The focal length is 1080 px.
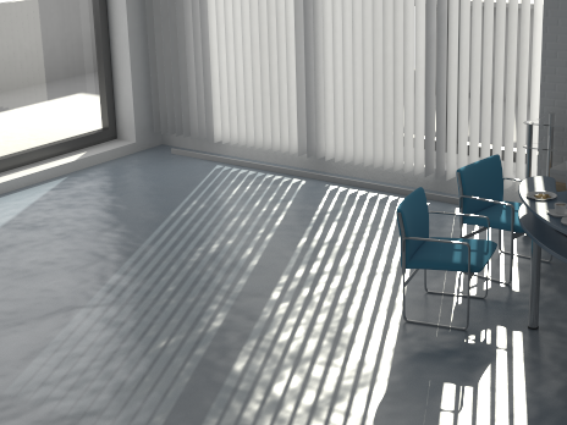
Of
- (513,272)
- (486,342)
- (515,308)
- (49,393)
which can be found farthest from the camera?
(513,272)

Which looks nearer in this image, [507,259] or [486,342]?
[486,342]

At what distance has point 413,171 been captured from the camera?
926 centimetres

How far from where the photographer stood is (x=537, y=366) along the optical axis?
236 inches

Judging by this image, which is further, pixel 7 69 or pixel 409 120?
pixel 7 69

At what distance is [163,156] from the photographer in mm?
10553

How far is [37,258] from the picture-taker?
25.8 ft

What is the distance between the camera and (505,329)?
648 centimetres

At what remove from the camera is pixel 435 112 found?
943 centimetres

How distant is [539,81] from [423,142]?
117 centimetres

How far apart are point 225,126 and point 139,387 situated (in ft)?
15.7

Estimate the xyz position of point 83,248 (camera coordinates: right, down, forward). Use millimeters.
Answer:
(-1496, 270, 8046)

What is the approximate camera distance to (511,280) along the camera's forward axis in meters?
7.12

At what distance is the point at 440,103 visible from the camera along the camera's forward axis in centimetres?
880

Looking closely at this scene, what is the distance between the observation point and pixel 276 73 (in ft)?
32.2

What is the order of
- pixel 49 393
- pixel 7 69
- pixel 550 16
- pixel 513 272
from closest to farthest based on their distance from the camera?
pixel 49 393, pixel 513 272, pixel 550 16, pixel 7 69

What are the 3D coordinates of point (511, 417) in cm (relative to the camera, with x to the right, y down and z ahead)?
(113, 102, 547)

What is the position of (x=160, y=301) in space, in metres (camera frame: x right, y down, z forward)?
(-0.80, 0.58, 7.03)

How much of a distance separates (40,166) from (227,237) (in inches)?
103

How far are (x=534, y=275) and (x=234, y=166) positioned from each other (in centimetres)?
429

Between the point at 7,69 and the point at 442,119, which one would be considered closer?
the point at 442,119

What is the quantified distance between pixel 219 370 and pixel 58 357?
38.4 inches

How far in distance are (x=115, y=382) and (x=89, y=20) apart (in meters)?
5.39
